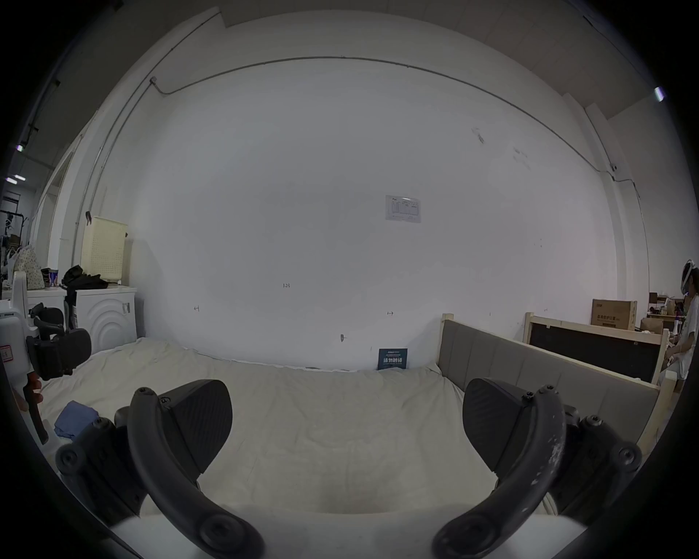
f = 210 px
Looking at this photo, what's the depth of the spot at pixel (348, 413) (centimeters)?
65.9 centimeters or so.
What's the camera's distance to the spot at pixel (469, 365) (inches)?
The spot at pixel (469, 365) sits about 30.1 inches away.
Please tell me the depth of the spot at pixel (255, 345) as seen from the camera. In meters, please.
1.134 meters, roughly.
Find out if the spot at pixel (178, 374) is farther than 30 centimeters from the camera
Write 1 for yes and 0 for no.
1
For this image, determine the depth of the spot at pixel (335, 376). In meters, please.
1.012 meters or so.
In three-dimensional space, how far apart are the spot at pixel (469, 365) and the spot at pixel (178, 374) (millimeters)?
The distance is about 1343 millimeters.
